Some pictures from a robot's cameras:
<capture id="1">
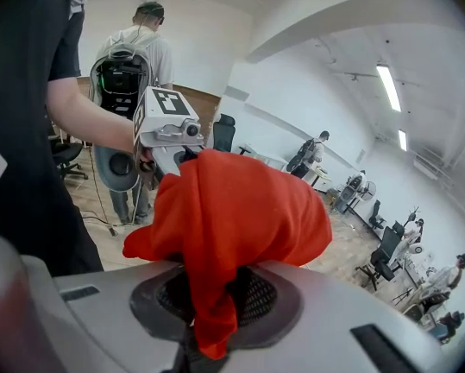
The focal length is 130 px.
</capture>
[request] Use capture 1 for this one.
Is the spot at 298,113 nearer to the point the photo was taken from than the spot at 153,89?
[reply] no
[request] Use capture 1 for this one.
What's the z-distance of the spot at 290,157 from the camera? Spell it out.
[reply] three hundred thirty centimetres
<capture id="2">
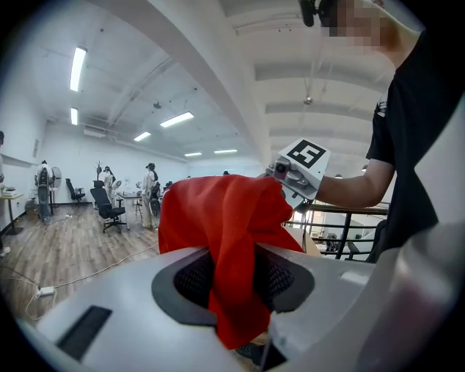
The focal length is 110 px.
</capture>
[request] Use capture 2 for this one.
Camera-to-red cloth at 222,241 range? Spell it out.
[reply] seven centimetres
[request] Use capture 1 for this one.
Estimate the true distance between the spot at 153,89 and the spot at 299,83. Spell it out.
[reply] three hundred twenty-nine centimetres
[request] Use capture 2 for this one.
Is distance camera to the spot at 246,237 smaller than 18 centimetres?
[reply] yes
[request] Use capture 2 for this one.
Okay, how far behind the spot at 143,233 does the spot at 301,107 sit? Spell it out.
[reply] seventy-one centimetres
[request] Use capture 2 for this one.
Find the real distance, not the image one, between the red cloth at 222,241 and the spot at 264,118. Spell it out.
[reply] four hundred forty-eight centimetres
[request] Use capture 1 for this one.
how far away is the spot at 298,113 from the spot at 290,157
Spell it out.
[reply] one hundred twelve centimetres
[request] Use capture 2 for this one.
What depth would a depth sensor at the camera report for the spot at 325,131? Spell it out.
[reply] three hundred fifty-four centimetres
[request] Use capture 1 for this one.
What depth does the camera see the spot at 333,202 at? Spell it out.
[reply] four hundred eleven centimetres
